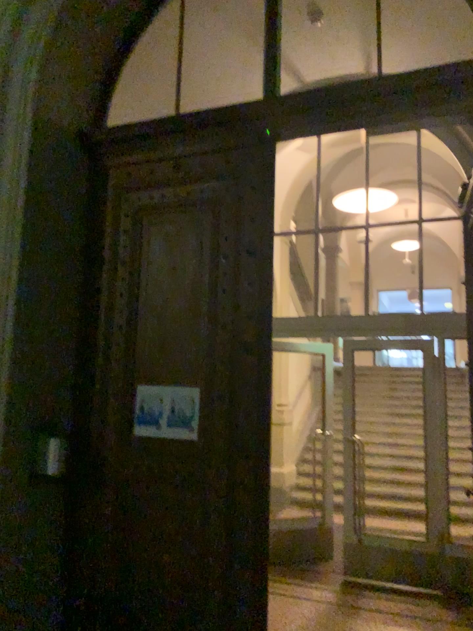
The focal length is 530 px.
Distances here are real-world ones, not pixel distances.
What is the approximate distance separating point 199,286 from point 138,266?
18.4 inches

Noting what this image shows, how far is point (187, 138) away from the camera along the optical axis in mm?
3273

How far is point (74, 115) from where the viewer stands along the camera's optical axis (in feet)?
10.9

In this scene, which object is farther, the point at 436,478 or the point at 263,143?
the point at 436,478

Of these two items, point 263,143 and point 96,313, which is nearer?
point 263,143

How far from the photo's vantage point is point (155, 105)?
4.13 meters

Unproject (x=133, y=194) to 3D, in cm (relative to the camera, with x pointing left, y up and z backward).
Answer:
(67, 74, -344)

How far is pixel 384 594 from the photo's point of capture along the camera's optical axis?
4500 mm

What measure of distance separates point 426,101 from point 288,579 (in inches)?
163

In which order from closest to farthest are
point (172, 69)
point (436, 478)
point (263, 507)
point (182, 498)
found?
point (263, 507) < point (182, 498) < point (172, 69) < point (436, 478)

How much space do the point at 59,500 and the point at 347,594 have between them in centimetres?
277

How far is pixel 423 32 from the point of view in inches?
165

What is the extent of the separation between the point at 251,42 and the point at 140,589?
13.8 ft

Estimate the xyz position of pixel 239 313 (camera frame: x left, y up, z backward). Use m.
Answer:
(-0.02, -0.03, -3.03)

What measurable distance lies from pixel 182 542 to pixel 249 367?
41.6 inches

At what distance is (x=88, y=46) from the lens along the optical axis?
3.35m

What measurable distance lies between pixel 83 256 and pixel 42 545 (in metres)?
1.72

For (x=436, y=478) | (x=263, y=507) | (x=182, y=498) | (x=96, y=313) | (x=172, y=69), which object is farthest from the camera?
(x=436, y=478)

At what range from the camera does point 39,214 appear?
308 cm

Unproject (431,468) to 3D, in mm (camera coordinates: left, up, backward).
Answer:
(-1721, -1404, -4641)

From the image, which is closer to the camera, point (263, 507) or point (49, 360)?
point (263, 507)

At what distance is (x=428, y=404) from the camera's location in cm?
470

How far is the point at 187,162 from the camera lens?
3289 millimetres
